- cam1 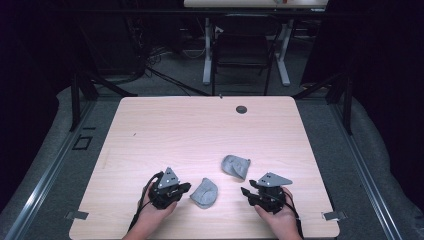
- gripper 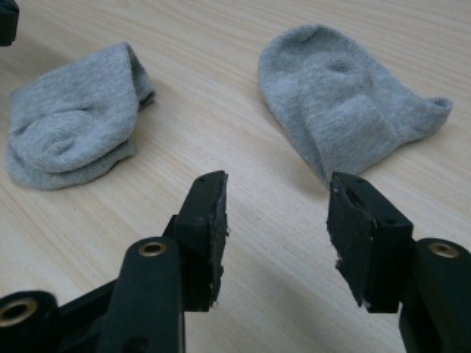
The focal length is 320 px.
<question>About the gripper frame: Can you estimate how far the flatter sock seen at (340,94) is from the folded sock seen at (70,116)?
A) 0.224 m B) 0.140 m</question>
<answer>B) 0.140 m</answer>
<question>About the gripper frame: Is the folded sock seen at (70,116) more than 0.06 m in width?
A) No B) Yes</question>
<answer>B) Yes</answer>
